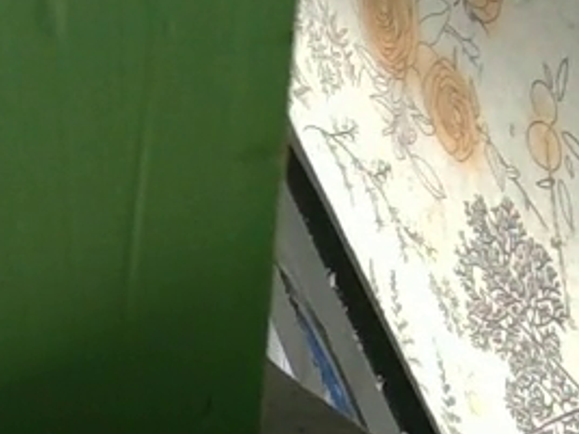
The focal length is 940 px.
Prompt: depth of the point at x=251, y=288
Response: 0.074 meters

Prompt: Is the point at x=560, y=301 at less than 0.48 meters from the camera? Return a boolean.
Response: true

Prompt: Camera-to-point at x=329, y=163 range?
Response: 0.363 meters

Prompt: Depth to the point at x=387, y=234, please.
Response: 0.320 meters

